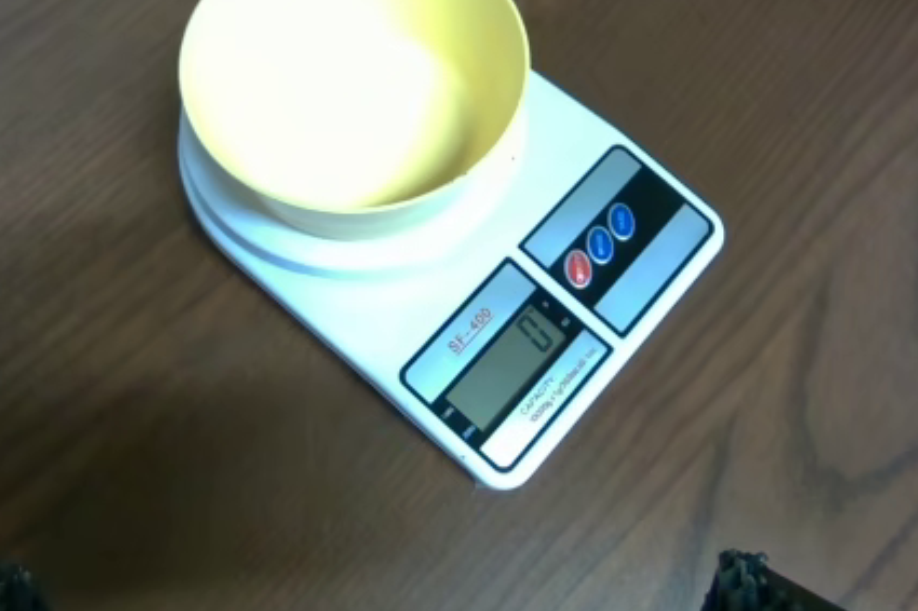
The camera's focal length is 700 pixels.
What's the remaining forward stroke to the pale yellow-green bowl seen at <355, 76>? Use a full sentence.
Along the tool axis, the pale yellow-green bowl seen at <355, 76> sits beyond the tool tip by 23.2 centimetres.
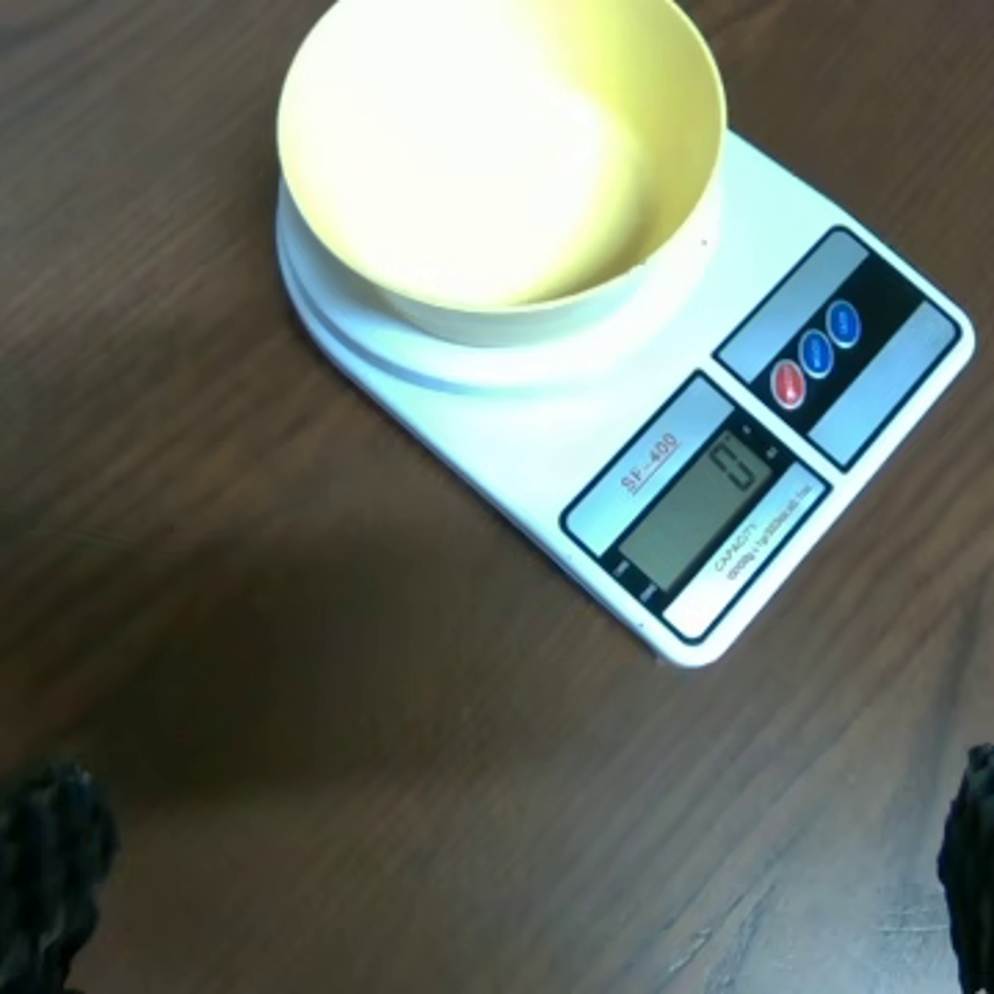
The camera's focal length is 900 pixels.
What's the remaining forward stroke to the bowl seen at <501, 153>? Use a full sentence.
Along the tool axis, the bowl seen at <501, 153> sits beyond the tool tip by 22.8 centimetres.
